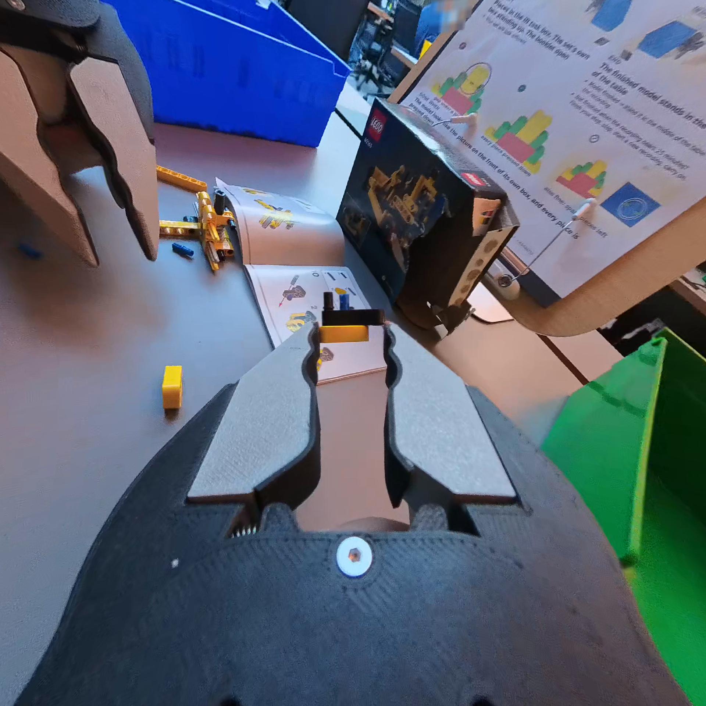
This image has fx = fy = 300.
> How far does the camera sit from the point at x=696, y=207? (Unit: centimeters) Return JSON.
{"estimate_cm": 22.4}
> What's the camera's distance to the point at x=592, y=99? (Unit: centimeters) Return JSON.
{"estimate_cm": 25.5}
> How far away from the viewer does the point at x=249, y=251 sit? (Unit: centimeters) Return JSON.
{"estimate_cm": 24.6}
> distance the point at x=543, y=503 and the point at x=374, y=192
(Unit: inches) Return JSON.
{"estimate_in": 11.6}
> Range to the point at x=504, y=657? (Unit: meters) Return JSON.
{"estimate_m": 0.040}
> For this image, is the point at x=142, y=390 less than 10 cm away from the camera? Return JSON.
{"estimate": false}
